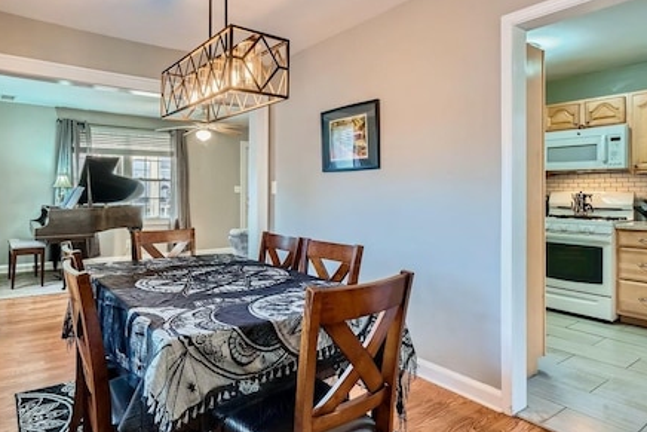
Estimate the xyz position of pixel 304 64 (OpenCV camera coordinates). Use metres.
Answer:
(-0.18, -1.38, 3.65)

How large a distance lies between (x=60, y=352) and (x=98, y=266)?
1.34 metres

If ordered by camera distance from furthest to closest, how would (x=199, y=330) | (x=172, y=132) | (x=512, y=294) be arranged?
(x=172, y=132), (x=512, y=294), (x=199, y=330)

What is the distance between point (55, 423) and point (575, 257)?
4.29 metres

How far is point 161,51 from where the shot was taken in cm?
343

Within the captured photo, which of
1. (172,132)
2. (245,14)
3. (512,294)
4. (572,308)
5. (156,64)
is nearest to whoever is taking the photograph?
(512,294)

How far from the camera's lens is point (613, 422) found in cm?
234

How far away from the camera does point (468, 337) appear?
2557 millimetres

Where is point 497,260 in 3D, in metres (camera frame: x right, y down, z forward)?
(0.95, 0.24, 2.37)

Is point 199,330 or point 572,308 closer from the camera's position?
point 199,330

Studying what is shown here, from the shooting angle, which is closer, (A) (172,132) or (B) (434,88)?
(B) (434,88)

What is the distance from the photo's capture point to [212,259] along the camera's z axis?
2.40m

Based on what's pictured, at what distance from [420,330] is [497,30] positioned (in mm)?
1870

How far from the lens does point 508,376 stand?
235cm

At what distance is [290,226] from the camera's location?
392 centimetres

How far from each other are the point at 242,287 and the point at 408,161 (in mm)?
1536

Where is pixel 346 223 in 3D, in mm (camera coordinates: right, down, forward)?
(171, 51, 3321)

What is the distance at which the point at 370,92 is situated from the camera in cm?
303

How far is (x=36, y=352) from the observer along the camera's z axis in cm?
297

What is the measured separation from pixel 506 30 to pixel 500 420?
2.06 meters

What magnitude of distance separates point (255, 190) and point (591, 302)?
3.30 meters

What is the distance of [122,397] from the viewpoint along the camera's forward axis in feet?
4.69
